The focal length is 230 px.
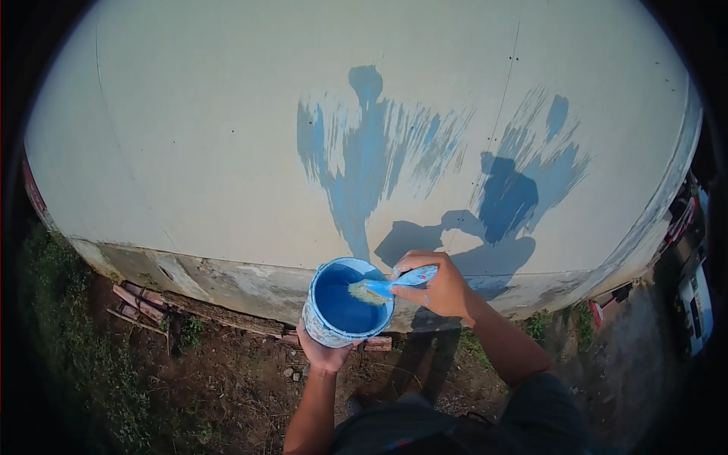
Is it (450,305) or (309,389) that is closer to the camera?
(450,305)

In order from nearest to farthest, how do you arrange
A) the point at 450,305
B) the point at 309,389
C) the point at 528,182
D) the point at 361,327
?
the point at 450,305 < the point at 309,389 < the point at 361,327 < the point at 528,182

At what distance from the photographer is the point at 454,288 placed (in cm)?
31.5

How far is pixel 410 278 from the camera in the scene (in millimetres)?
333

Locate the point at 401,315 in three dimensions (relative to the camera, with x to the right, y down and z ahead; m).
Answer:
(0.183, 0.443, 1.225)

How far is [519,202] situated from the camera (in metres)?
0.621

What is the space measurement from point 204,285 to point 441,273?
1.371 meters

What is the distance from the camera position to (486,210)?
65.6cm

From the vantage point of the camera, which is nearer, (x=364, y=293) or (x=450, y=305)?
(x=450, y=305)

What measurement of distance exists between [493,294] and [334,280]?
913 millimetres

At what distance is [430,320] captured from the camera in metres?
1.335

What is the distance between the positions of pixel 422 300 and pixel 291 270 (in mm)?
719

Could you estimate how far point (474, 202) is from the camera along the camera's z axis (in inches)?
25.09

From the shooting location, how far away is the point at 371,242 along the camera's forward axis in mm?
772

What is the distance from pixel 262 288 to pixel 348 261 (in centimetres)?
79.3

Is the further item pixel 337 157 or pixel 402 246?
pixel 402 246

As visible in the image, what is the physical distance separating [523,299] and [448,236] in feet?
2.803

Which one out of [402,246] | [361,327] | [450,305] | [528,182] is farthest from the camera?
[402,246]

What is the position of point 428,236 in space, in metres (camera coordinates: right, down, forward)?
(0.195, 0.005, 0.748)

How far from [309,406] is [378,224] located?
53.7 cm

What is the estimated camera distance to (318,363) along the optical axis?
1.465 ft

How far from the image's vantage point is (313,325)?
1.388 feet

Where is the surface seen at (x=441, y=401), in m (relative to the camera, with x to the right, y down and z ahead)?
(0.460, 1.054, 1.140)
